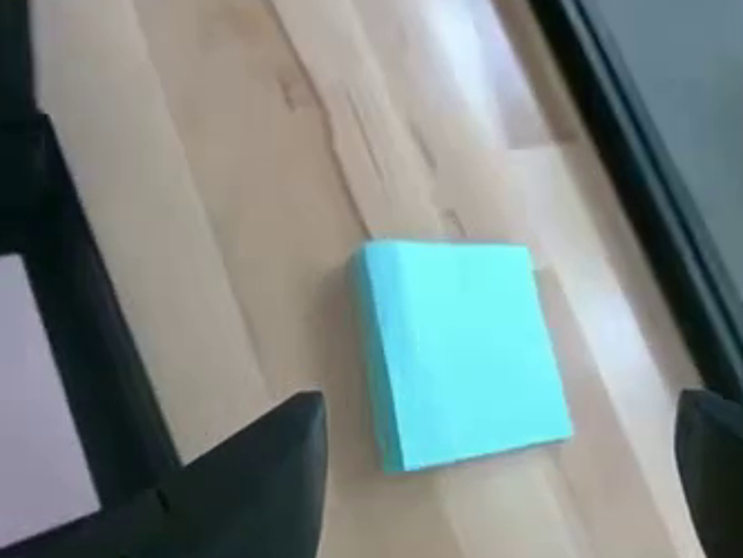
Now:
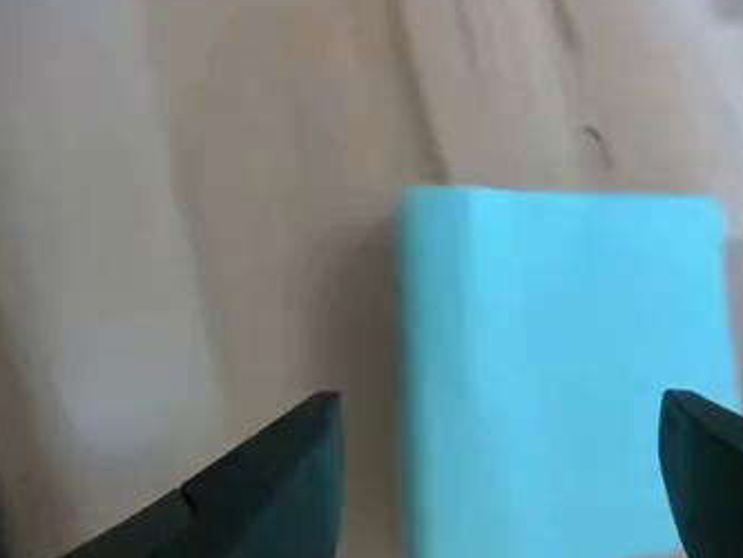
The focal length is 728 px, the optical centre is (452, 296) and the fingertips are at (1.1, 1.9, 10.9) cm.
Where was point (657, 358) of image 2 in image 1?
[511, 334]
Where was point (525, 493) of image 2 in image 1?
[450, 404]
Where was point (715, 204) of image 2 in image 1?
[525, 249]
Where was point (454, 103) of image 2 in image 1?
[371, 199]
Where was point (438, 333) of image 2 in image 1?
[390, 321]
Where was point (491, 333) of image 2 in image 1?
[420, 320]
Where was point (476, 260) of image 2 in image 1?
[407, 279]
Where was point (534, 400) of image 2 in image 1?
[449, 357]
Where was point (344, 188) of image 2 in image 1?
[315, 250]
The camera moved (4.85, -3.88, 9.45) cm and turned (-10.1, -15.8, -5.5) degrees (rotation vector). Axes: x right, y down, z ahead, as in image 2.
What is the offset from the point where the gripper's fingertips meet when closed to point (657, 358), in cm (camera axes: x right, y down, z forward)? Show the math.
Match in image 1: (511, 334)
Lens distortion: small
With the camera's turn undone = (511, 334) rotated by (10.1, 15.8, 5.5) degrees = (727, 219)
Disparity in y = 219 − 358 = -139 px
Pixels from centre = 219 − 296 = -77 px
Depth = (focal length × move down − pixels from centre × move ahead) ÷ disparity = (728 × (-3.88) − (-77) × 9.45) ÷ (-139) = (-2824.64 − (-727.65)) ÷ (-139) = -2096.99 ÷ (-139) = 15.1 cm
Right of the camera = (x − centre x) × depth ÷ focal length = (657 − 452) × 15.1 ÷ 728 = 4.3 cm
Down from the camera = (y − centre y) × depth ÷ focal length = (358 − 296) × 15.1 ÷ 728 = 1.3 cm
From the fingertips = (right, down, depth) − fingertips = (4.3, 1.3, 15.1) − (1.1, 1.9, 10.9) = (3.2, -0.6, 4.2) cm
Between the fingers? no
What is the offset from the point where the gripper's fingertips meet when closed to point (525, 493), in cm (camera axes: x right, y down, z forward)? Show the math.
Match in image 1: (450, 404)
Lens distortion: small
With the camera's turn undone = (450, 404) rotated by (10.1, 15.8, 5.5) degrees = (650, 285)
Disparity in y = 285 − 493 = -208 px
Pixels from centre = 285 − 296 = -11 px
Depth = (focal length × move down − pixels from centre × move ahead) ÷ disparity = (728 × (-3.88) − (-11) × 9.45) ÷ (-208) = (-2824.64 − (-103.95)) ÷ (-208) = -2720.69 ÷ (-208) = 13.1 cm
Right of the camera = (x − centre x) × depth ÷ focal length = (525 − 452) × 13.1 ÷ 728 = 1.3 cm
Down from the camera = (y − centre y) × depth ÷ focal length = (493 − 296) × 13.1 ÷ 728 = 3.5 cm
From the fingertips = (right, down, depth) − fingertips = (1.3, 3.5, 13.1) − (1.1, 1.9, 10.9) = (0.2, 1.6, 2.2) cm
Between the fingers? no
